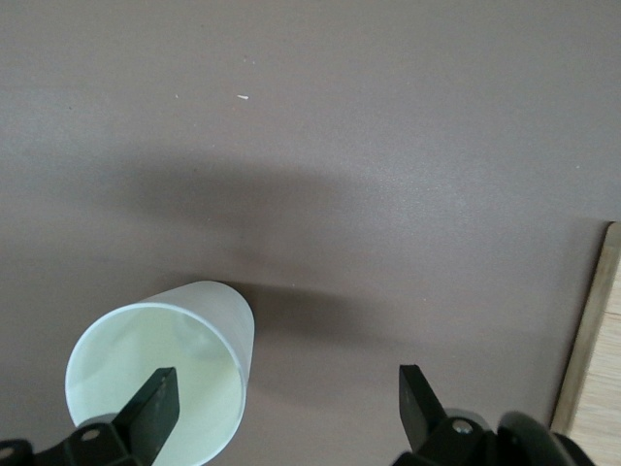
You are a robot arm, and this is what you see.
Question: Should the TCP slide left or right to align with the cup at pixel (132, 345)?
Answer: Left, judging by the image.

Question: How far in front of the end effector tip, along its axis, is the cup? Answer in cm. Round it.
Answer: 3 centimeters in the pointing direction.

